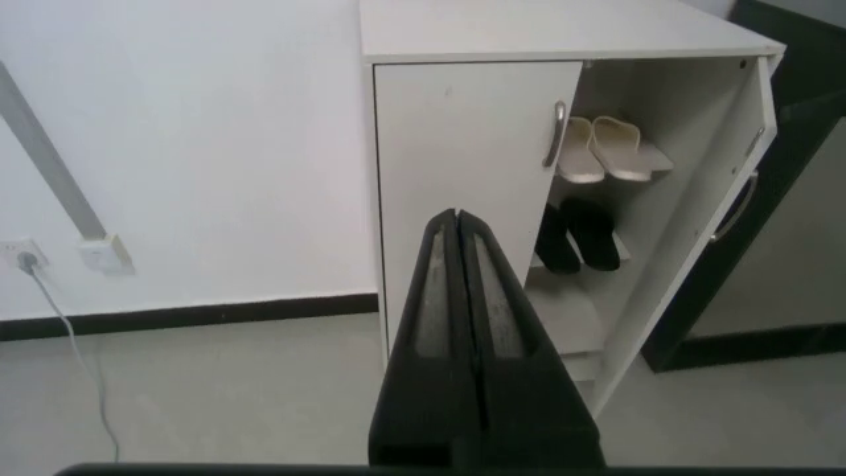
- To get the handle @ (x=559, y=105) sliding toward the plugged wall socket @ (x=103, y=253), which side of it do I hit, right or left, camera view?
- Right
- Someone faces the lens and wants the black slipper @ (x=588, y=222). Starting from the plugged wall socket @ (x=103, y=253), which way should they reach, their left or right?
- Left
- If you covered the left half of this photo with your hand, would most of the black slipper @ (x=588, y=222) still be visible?
- Yes
- Would the handle @ (x=559, y=105) be cut away before the middle if you cropped the photo bit by bit from its right side?
- Yes
- Suppose the image is a map with north at the top. Is the black slipper @ (x=588, y=222) north of the handle @ (x=559, y=105)?
- No
